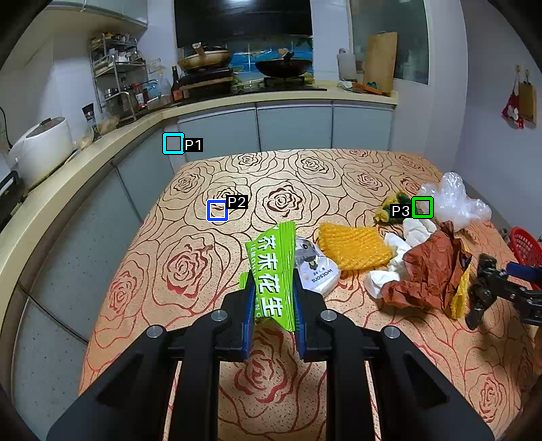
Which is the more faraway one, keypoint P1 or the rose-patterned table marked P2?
Keypoint P1
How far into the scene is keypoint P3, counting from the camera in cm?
~25.4cm
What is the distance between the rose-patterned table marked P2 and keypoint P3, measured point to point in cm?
~31.7cm
